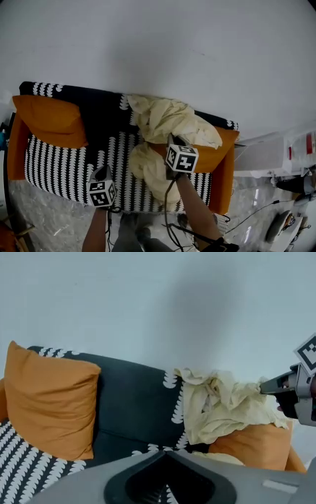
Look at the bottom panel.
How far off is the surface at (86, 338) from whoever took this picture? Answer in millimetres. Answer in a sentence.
The z-distance from the camera to the surface at (86, 338) is 394 mm.
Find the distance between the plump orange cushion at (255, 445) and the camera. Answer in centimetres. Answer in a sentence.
The plump orange cushion at (255, 445) appears at a camera distance of 23.9 cm.
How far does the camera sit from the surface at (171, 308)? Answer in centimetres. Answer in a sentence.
The surface at (171, 308) is at a depth of 34.0 cm.
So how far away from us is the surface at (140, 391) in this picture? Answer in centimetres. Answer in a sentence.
The range from the camera to the surface at (140, 391) is 38.8 cm.
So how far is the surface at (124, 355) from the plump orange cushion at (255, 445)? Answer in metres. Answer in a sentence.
In the real scene, the surface at (124, 355) and the plump orange cushion at (255, 445) are separated by 0.571 m, point to point.
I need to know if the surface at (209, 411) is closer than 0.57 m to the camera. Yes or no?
yes
